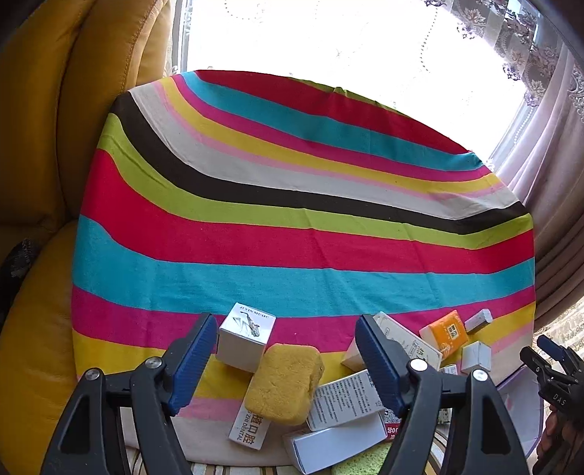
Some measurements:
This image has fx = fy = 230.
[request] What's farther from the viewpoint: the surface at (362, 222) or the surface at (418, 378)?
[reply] surface at (362, 222)
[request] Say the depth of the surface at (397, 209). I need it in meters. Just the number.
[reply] 0.429
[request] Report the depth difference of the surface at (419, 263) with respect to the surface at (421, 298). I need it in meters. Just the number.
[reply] 0.047
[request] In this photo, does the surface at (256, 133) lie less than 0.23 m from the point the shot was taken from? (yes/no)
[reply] No.
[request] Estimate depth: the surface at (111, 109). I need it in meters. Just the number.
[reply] 0.167
